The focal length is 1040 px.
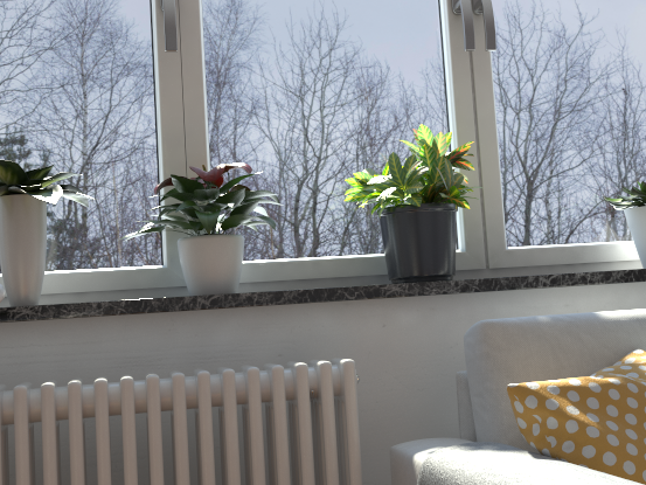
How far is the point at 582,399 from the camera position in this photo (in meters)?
1.78

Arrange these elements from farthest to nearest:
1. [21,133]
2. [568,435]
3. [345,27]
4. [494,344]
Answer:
[345,27], [21,133], [494,344], [568,435]

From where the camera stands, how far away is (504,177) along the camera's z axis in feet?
8.99

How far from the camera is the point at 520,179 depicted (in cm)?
275

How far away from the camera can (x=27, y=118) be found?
252 centimetres

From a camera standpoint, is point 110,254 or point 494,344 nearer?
point 494,344

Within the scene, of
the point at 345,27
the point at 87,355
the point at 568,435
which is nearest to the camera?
the point at 568,435

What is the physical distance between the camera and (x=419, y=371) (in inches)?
94.1

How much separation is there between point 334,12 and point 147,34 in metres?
0.48

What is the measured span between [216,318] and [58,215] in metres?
0.50

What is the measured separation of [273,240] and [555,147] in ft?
2.66

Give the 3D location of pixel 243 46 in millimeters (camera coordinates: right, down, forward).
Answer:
(-202, -500, 2636)

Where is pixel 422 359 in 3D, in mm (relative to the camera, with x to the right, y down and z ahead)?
(230, 269, 2394)

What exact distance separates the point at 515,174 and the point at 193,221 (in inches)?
36.6

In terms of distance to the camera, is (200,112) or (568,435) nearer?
(568,435)

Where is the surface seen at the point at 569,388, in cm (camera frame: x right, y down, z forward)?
(43, 25, 179)

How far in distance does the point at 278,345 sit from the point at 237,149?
554 millimetres

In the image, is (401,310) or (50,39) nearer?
(401,310)

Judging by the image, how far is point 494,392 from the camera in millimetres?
2069

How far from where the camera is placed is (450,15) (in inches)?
107

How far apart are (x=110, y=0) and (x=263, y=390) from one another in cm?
108

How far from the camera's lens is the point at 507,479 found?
1543mm

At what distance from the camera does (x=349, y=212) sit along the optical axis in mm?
2652
